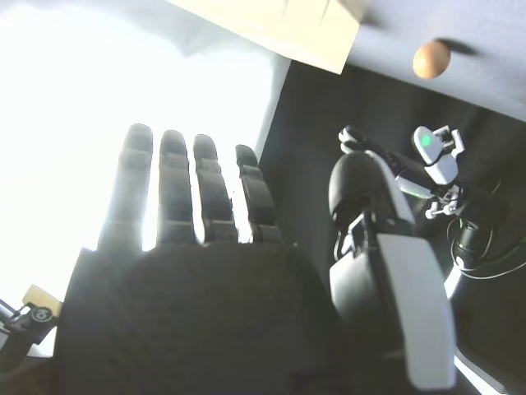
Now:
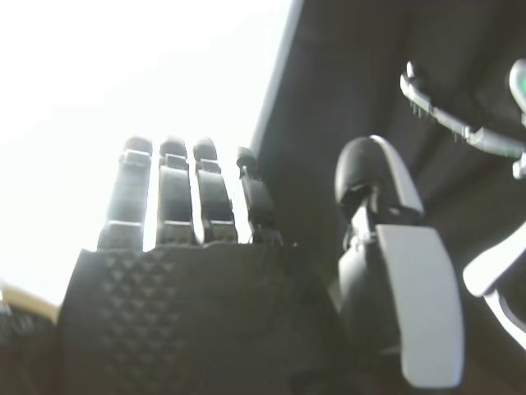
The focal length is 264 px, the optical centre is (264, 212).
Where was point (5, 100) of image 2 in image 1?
[46, 160]
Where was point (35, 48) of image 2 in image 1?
[78, 127]
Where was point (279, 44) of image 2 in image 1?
[258, 136]
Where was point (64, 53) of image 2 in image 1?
[98, 132]
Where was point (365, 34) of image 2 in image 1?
[323, 131]
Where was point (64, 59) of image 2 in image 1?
[97, 136]
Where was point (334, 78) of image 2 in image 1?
[301, 162]
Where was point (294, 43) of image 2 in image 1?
[270, 136]
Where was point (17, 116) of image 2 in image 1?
[52, 172]
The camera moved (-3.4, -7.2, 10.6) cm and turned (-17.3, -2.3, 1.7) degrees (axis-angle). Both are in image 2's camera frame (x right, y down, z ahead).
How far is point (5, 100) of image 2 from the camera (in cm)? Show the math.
In image 1: (46, 160)
Lens distortion: too large to triangulate
Depth by eye ~ 37.1 cm
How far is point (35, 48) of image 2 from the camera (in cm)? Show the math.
In image 1: (78, 127)
Lens distortion: too large to triangulate
Depth by eye ~ 36.0 cm
